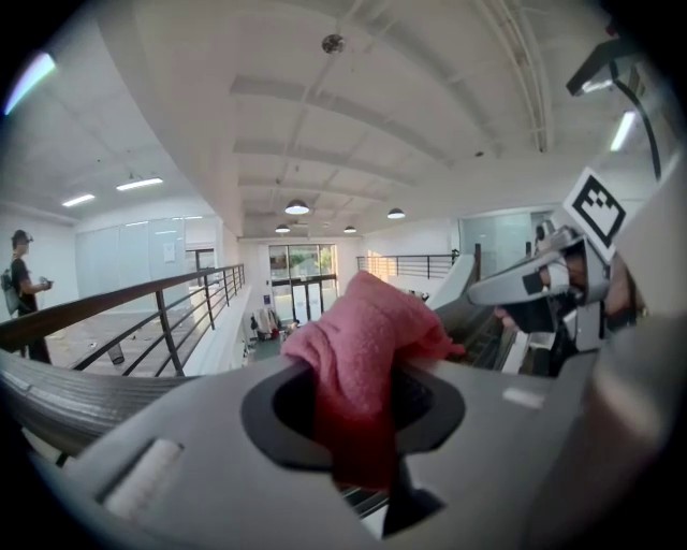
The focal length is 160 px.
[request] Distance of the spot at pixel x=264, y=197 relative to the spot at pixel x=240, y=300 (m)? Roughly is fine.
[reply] 3.6 metres
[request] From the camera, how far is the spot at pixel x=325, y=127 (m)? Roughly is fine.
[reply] 2.6 metres
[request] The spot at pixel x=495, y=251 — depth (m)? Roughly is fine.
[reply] 4.3 metres
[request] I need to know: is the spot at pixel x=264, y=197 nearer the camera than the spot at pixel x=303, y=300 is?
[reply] yes
